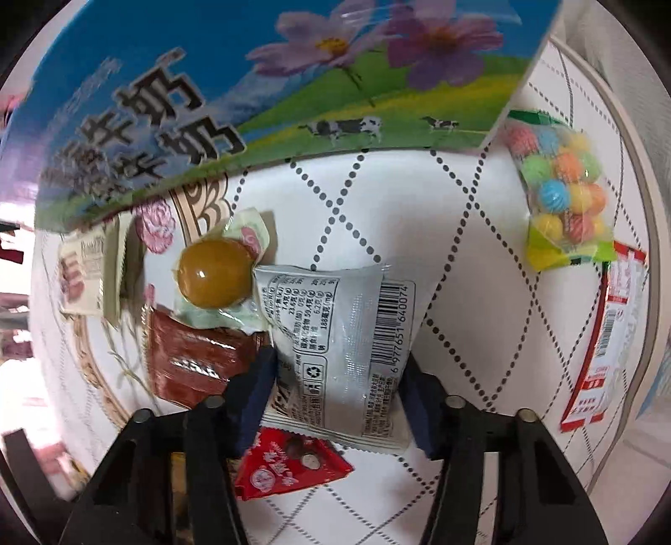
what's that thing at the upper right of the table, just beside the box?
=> a clear bag of colourful bumpy candies
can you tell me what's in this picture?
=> a black gripper is reaching around a silver-grey packet on a white patterned round surface, with several wrapped snacks and a colourful flowery box nearby.
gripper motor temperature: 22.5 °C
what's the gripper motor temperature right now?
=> 22.5 °C
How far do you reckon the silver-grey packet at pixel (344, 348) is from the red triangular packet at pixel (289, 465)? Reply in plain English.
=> The distance from the silver-grey packet at pixel (344, 348) to the red triangular packet at pixel (289, 465) is 7.9 cm.
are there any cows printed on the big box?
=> yes, on the grass
